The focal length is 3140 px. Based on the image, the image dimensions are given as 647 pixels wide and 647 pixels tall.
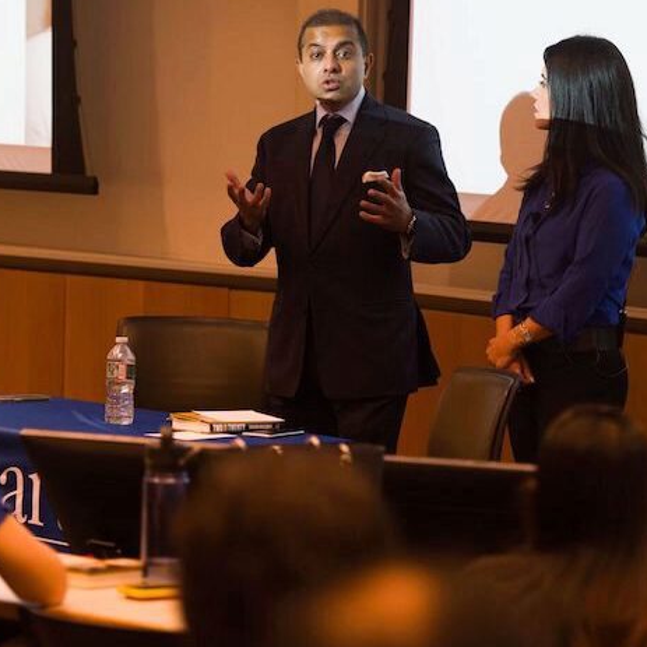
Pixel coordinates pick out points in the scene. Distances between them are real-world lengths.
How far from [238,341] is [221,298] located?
8.01 ft

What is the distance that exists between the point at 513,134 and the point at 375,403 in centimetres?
207

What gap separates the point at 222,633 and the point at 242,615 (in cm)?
2

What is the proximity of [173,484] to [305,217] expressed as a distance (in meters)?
3.56

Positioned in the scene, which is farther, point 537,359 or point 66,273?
point 66,273

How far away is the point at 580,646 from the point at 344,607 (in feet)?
6.03

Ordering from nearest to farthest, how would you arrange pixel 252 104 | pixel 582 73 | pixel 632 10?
pixel 582 73 → pixel 632 10 → pixel 252 104

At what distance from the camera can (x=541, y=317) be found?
315 inches

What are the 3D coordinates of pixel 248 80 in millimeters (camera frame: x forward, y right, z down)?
(11408, -274, -882)

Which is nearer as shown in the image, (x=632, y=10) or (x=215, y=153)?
(x=632, y=10)

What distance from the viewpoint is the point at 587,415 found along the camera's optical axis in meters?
4.27

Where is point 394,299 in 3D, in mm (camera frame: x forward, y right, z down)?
(8250, 187, -62)

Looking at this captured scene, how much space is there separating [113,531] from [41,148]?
661 centimetres

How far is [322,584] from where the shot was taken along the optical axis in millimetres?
2633

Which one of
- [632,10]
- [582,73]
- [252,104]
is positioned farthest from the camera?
[252,104]

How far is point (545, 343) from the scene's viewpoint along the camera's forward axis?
320 inches

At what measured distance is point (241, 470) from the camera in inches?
120

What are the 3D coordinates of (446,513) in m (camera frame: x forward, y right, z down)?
(4.67, 0.18, 0.28)

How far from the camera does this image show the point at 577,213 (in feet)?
26.2

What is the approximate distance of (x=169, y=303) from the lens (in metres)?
11.4

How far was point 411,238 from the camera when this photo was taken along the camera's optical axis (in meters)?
7.89

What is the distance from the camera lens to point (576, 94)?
26.0ft

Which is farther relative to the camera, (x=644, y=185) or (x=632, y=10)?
(x=632, y=10)
